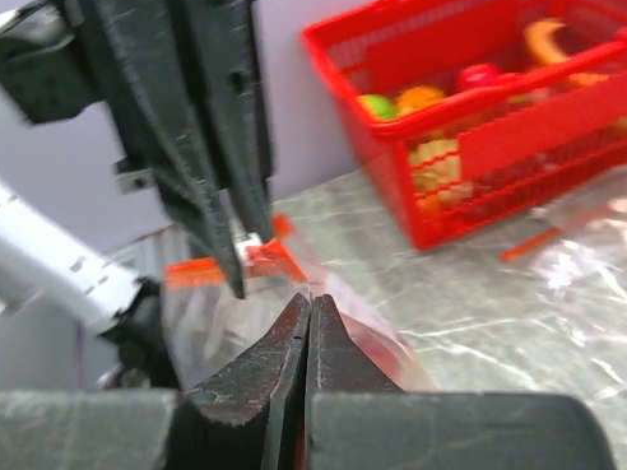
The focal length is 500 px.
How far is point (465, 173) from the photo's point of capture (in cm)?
60.3

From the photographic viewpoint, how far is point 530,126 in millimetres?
574

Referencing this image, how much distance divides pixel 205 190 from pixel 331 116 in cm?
66.7

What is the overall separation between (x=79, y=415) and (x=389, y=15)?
79.8cm

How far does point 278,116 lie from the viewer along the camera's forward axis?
0.807 m

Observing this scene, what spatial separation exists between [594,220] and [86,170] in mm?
723

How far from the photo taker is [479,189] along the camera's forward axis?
63.5cm

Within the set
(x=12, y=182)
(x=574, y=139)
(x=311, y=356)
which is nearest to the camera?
(x=311, y=356)

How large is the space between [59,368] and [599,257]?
743 millimetres

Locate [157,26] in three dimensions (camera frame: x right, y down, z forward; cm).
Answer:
(-5.9, -7.9, 19.1)

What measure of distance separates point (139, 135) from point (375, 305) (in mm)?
480

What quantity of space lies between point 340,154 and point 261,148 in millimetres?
648

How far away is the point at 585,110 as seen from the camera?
58.1cm

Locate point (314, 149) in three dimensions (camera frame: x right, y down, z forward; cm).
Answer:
(0.2, -14.6, 86.1)

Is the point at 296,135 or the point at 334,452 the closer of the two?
the point at 334,452

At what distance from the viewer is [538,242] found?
65.6cm

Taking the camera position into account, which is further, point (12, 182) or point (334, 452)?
point (12, 182)

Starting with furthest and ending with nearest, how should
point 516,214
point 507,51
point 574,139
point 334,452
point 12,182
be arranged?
point 507,51 > point 12,182 > point 516,214 > point 574,139 > point 334,452

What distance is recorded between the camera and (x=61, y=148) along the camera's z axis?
741 mm

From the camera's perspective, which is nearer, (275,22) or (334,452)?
(334,452)

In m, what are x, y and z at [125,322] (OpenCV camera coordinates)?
(-0.198, 0.093, 0.531)

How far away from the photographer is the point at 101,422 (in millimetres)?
33

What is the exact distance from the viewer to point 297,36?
29.11 inches
